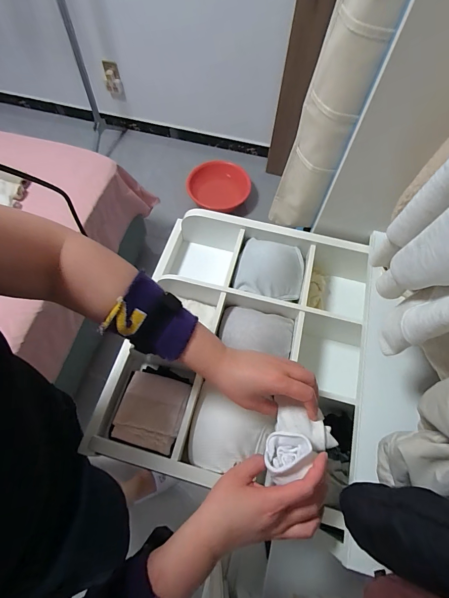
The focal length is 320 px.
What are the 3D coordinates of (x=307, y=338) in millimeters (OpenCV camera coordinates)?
(153, 74, 597)

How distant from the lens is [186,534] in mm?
333

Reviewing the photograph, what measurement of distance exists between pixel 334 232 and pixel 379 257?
257mm

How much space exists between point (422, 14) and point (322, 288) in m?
0.410

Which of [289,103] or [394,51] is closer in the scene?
[394,51]

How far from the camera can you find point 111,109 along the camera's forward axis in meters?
2.088

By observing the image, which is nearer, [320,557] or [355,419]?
[355,419]

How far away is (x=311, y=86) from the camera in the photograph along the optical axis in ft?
1.547

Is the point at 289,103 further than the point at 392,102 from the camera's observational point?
Yes

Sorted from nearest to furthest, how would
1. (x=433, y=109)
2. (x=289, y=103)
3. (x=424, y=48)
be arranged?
1. (x=424, y=48)
2. (x=433, y=109)
3. (x=289, y=103)

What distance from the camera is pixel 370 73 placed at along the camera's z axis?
1.323ft

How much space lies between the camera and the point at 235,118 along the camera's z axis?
1936 mm

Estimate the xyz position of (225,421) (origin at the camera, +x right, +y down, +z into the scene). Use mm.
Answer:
(1, 180, 472)

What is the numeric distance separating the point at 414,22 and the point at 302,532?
1.836 ft

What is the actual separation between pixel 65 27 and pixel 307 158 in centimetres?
204.5

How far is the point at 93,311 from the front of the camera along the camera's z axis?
362mm

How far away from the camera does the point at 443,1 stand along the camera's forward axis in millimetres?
319

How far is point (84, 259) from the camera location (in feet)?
1.158

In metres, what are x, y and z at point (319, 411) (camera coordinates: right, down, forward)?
(0.123, 0.146, 0.417)

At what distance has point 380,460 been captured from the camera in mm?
368

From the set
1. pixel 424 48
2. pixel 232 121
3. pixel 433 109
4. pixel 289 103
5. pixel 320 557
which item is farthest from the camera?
pixel 232 121

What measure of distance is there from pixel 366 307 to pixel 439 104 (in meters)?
0.289

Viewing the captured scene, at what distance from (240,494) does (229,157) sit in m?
2.057
